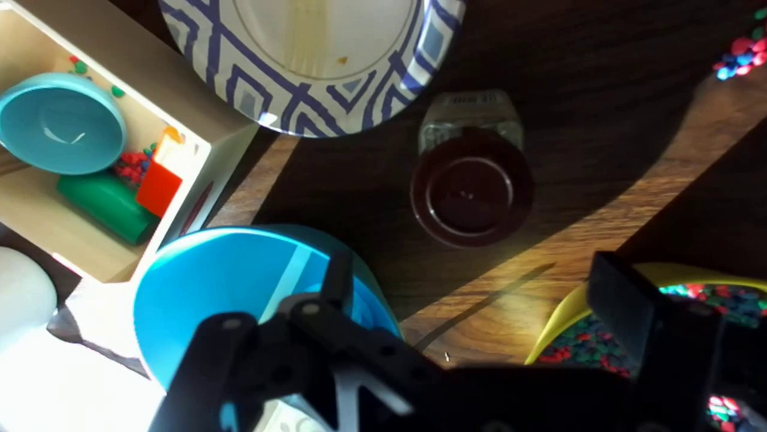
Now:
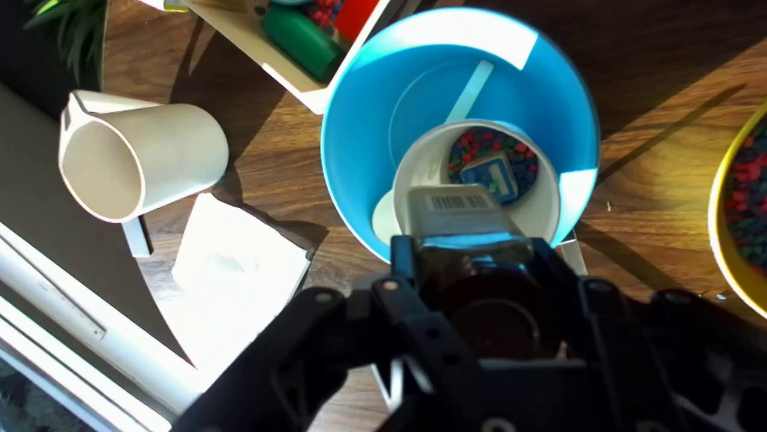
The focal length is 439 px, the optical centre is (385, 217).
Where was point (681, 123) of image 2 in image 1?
[502, 292]
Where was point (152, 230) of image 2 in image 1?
out of view
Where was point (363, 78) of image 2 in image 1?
[170, 266]
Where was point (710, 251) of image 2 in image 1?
hidden
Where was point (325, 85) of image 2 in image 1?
[143, 247]
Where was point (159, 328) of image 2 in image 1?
hidden
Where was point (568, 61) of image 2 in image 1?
[365, 286]
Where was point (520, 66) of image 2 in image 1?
hidden
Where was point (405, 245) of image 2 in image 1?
moved
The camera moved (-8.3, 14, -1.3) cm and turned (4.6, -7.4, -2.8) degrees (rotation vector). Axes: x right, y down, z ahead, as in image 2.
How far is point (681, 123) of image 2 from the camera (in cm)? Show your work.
In image 1: (502, 292)
Lens distortion: small
With the camera's turn undone = (502, 292) rotated by (-4.6, 7.4, 2.8) degrees = (563, 341)
Parallax in y = 341 − 123 = 218 px
Pixels from centre = 341 − 217 = 124 px
Depth = (focal length × move down − pixels from centre × move ahead) ÷ parallax = (439 × 14 − 124 × (-1.3)) ÷ 218 = (6146 − (-161.2)) ÷ 218 = 6307.2 ÷ 218 = 28.9 cm
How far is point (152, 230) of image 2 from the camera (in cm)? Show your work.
In image 1: out of view, so can't triangulate
Depth ≈ 46.9 cm
